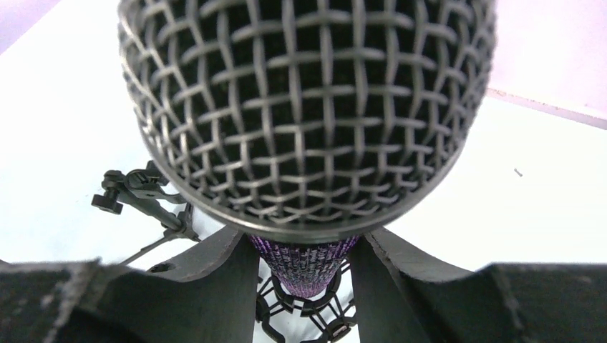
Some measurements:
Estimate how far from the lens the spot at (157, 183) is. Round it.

I'd estimate 27 cm.

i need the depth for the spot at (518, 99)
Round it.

53 cm, roughly.

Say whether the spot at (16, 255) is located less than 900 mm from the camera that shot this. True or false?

True.

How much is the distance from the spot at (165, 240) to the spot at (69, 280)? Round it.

Best guess: 43 cm.

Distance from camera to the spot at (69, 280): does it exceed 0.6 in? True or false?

True.

